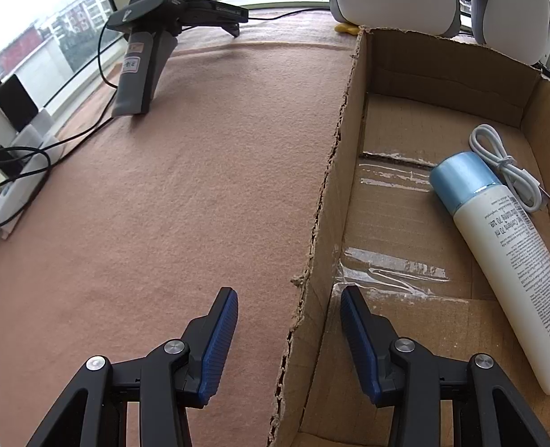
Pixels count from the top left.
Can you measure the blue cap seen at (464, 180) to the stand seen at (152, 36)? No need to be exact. 0.29 m.
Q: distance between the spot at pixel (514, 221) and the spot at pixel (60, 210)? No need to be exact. 0.32 m.
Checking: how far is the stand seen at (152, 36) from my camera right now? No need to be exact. 0.21 m.
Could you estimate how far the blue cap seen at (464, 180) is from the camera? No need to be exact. 0.11 m.
